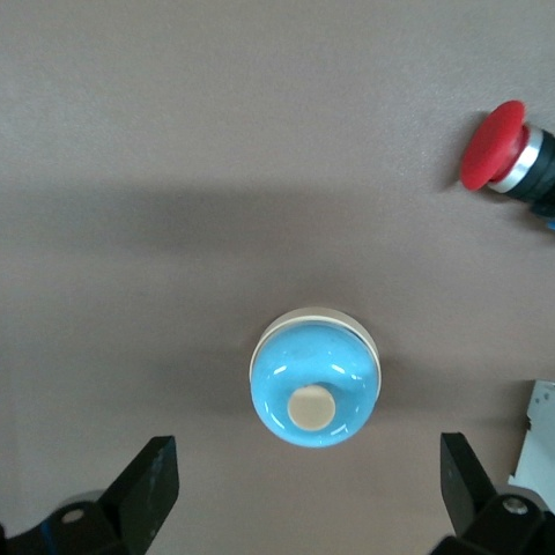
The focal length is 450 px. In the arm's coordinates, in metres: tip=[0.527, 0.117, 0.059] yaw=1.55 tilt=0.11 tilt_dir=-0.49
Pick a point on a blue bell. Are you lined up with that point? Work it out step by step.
Blue bell: pixel (313, 377)
Spot straight below the gripper: (314, 410)
Offset right in the image ~ 0.000 m
Offset up in the image ~ 0.012 m
Image right, in the arm's axes = (cos(yaw), sin(yaw)) = (cos(1.55), sin(1.55)) = (0.021, 1.000)
Image up, in the arm's axes = (-sin(yaw), cos(yaw)) = (-1.000, 0.021)
Move = offset right * image right + offset up * image up = 0.000 * (0.021, 1.000) + 0.012 * (-1.000, 0.021) = (-0.012, 0.000) m
Goal = tip + move = (0.527, 0.117) + (-0.012, 0.000) = (0.515, 0.117) m
Length of the move = sqrt((-0.012)**2 + 0.000**2) = 0.012 m
Lined up (within 0.02 m)? 0.012 < 0.02, so yes
